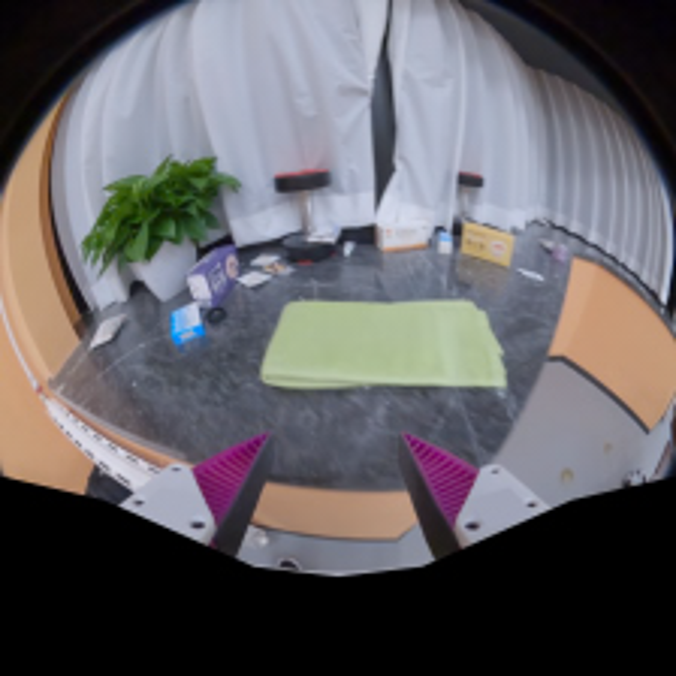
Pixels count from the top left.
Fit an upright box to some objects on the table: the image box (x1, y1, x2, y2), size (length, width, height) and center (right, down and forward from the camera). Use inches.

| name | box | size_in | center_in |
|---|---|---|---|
| green folded towel | [263, 302, 507, 389] | [15.3, 7.6, 0.9] | [3.3, 0.1, 17.3] |

